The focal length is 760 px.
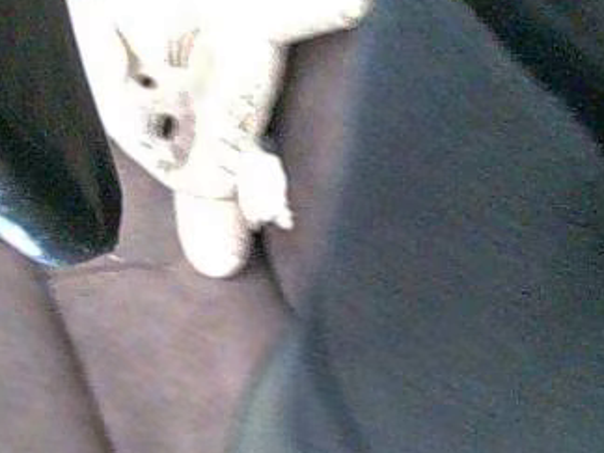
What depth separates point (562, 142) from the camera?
0.093 metres

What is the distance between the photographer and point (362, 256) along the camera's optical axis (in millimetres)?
119

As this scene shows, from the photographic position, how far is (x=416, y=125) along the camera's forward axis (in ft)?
0.346

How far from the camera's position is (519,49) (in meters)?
0.106

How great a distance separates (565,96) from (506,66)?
1.2 cm

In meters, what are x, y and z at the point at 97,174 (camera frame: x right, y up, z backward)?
(-0.025, 0.006, -0.094)

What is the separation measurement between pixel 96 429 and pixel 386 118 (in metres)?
0.786

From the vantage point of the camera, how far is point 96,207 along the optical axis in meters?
0.096

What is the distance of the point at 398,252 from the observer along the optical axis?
0.371 ft

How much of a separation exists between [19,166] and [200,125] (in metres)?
0.525

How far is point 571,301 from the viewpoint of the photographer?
95 mm

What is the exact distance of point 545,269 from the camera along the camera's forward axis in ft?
0.315

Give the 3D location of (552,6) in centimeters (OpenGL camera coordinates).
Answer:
(3.5, 3.1, -10.6)

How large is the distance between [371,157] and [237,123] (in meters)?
0.480

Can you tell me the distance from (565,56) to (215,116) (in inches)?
19.58

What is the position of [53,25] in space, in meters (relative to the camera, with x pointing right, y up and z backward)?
(-0.025, 0.020, -0.079)

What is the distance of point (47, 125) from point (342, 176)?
2.23 inches

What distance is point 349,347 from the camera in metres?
0.124
